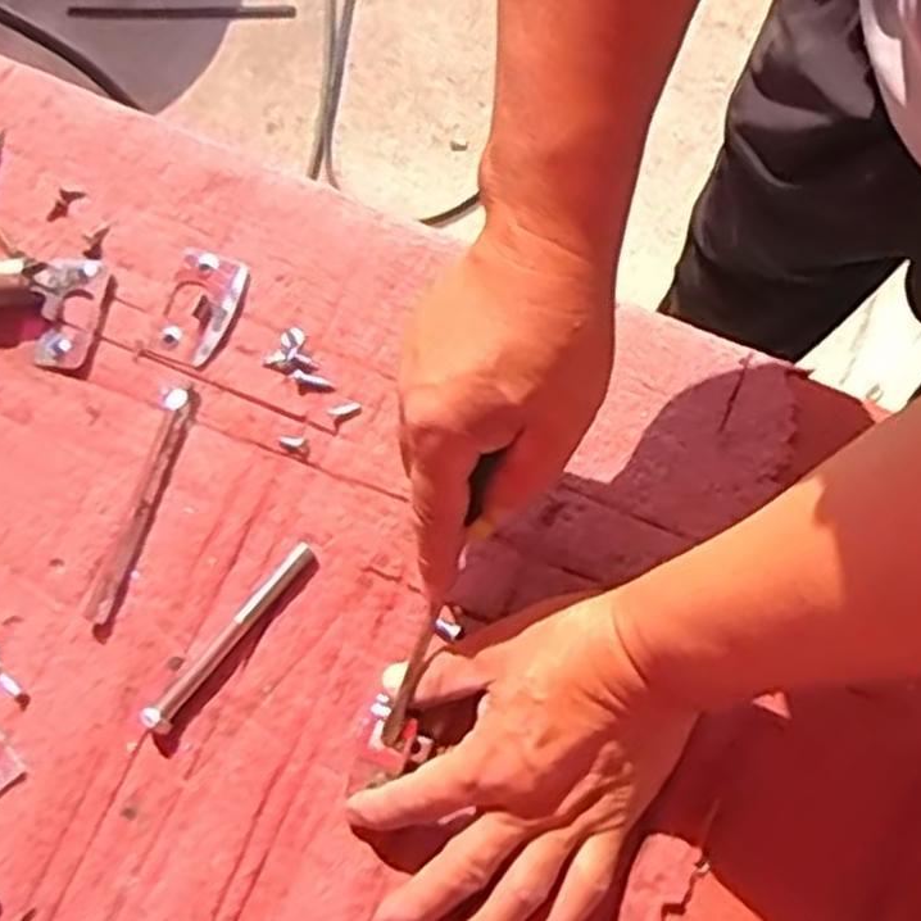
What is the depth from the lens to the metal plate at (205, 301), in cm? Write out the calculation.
Opposite edges: (219, 255), (179, 364)
Physical size parallel to the image plane ≈ 5.6 cm
Size in the image = sqrt((219 - 179)^2 + (364 - 255)^2) = 116 px
Focal length ≈ 1000 px
Distance from the camera = focal length * physical size / size in the image = 1000 * 5.6 / 116 = 48.3 cm
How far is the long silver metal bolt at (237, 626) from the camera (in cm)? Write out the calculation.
Opposite edges: (313, 551), (147, 730)
Physical size parallel to the image plane ≈ 10.9 cm
Size in the image = sqrt((313 - 147)^2 + (730 - 551)^2) = 244 px
Distance from the camera = focal length * physical size / size in the image = 1000 * 10.9 / 244 = 44.7 cm
